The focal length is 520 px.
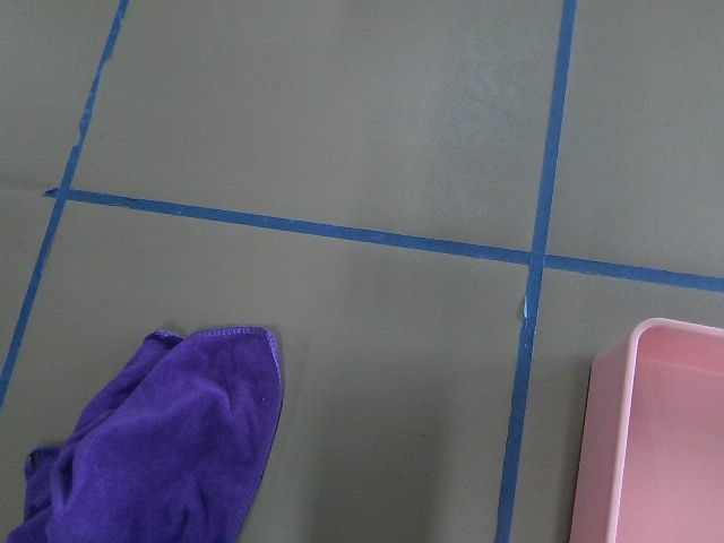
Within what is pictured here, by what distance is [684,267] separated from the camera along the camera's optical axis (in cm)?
36.4

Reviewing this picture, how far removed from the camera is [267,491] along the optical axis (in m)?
0.38

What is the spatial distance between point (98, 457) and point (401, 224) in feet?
0.86

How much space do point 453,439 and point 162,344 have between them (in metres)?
0.23

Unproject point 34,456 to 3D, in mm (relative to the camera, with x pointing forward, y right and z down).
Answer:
(401, -253, 144)

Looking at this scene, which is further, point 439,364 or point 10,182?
point 10,182

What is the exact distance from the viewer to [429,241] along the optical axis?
0.40 meters

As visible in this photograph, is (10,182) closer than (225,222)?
No

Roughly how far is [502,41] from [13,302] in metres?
0.46

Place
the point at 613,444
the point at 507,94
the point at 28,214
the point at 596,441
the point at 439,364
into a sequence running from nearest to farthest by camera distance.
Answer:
the point at 613,444 → the point at 596,441 → the point at 439,364 → the point at 507,94 → the point at 28,214

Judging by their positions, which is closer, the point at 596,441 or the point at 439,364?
the point at 596,441

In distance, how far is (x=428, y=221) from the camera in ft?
1.31

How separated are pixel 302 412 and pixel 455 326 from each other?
12.8 centimetres

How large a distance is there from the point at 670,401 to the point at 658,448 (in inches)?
1.26

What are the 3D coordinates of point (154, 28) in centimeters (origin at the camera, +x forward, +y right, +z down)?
(47.3, -18.9, -21.8)

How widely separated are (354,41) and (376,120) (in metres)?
0.08

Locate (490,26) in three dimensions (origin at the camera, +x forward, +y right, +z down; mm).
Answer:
(424, 103, -197)

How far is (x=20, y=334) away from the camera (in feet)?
1.41

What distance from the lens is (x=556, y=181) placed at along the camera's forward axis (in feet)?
1.28

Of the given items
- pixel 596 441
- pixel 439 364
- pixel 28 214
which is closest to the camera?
pixel 596 441

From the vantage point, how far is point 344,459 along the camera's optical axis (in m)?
0.37

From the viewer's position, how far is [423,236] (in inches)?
15.60

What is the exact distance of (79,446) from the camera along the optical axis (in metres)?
0.34
